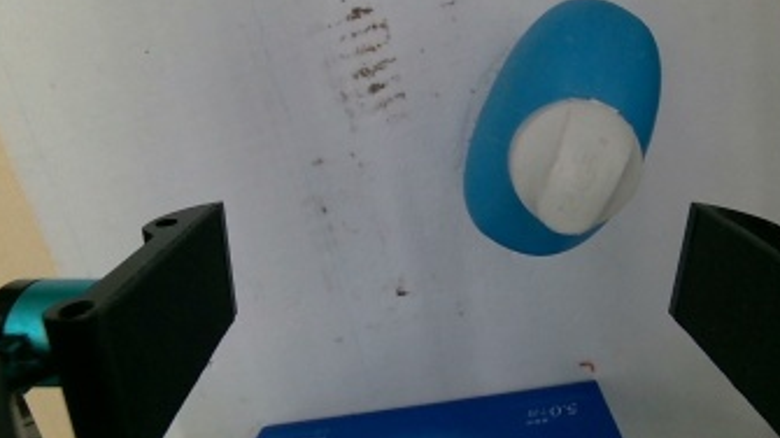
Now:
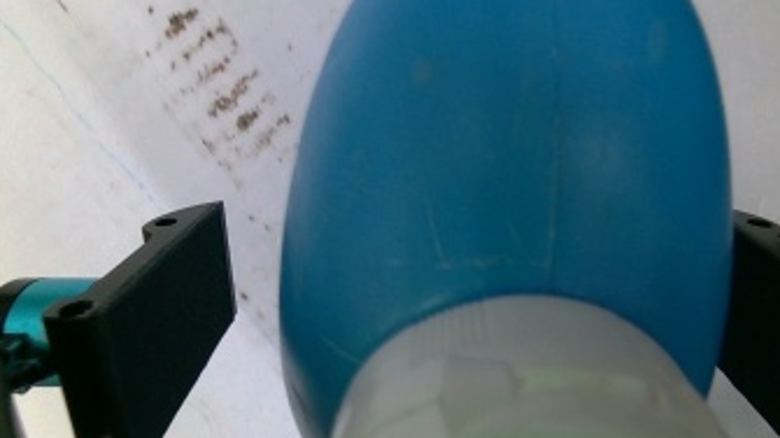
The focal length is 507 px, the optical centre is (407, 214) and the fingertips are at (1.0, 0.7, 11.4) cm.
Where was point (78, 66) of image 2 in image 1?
[280, 19]
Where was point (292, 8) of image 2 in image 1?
[433, 27]
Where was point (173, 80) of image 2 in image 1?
[339, 47]
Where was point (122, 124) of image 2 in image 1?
[291, 64]
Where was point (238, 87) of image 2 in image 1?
[379, 65]
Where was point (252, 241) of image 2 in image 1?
[345, 172]
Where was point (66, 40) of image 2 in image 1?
[280, 1]
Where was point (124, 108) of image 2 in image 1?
[298, 54]
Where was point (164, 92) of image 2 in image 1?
[329, 52]
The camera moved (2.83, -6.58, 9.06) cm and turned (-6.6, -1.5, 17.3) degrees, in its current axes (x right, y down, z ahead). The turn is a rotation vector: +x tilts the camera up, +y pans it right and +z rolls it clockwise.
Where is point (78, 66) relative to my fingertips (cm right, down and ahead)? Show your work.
Match in image 1: (280, 19)
Lens distortion: small
With the camera's turn undone = (280, 19) rotated by (6.6, 1.5, -17.3) degrees = (225, -1)
Parallax in x = 225 - 78 = 147 px
Pixels from centre = 225 - 407 = -182 px
Depth = (focal length × move right - pixels from centre × move ahead) / parallax = (507 × 2.83 - (-182) × 9.06) / 147 = (1434.81 - (-1648.92)) / 147 = 3083.73 / 147 = 21.0 cm
Right of the camera ≈ -13.8 cm
Down from the camera ≈ -6.2 cm
From the fingertips = (right, down, depth) - fingertips = (-13.8, -6.2, 21.0) - (1.0, 0.7, 11.4) = (-14.8, -6.9, 9.6) cm
Between the fingers? no
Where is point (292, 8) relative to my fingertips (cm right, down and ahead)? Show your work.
Match in image 1: (433, 27)
Lens distortion: small
With the camera's turn undone = (433, 27) rotated by (6.6, 1.5, -17.3) degrees = (379, -43)
Parallax in x = 379 - 292 = 87 px
Pixels from centre = 379 - 407 = -28 px
Depth = (focal length × move right - pixels from centre × move ahead) / parallax = (507 × 2.83 - (-28) × 9.06) / 87 = (1434.81 - (-253.68)) / 87 = 1688.49 / 87 = 19.4 cm
Right of the camera = (x - centre x) × depth / focal length = (292 - 407) × 19.4 / 507 = -4.4 cm
Down from the camera = (y - centre y) × depth / focal length = (8 - 214) × 19.4 / 507 = -7.9 cm
From the fingertips = (right, down, depth) - fingertips = (-4.4, -7.9, 19.4) - (1.0, 0.7, 11.4) = (-5.4, -8.6, 8.0) cm
Between the fingers? no
